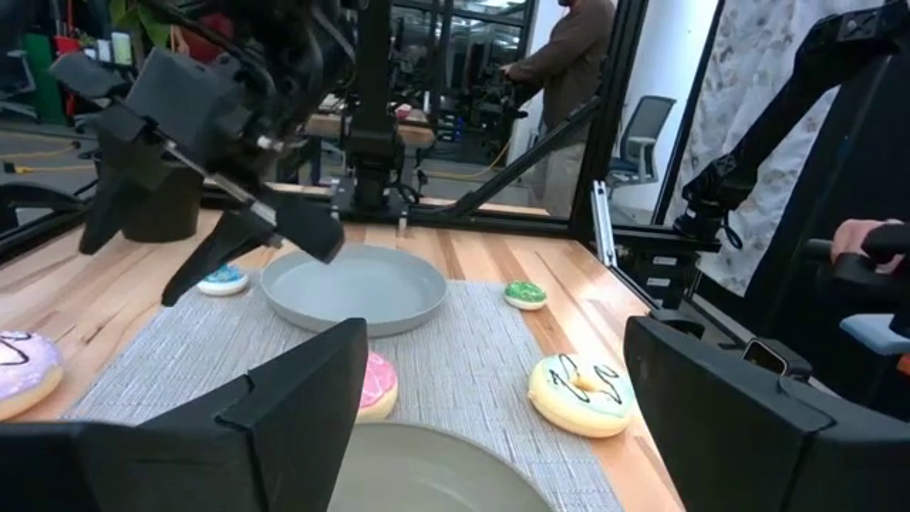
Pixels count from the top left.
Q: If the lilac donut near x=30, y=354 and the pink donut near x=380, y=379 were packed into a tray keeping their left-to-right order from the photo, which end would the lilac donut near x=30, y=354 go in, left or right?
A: Left
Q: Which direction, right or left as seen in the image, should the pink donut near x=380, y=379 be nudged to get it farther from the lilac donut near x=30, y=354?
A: Right
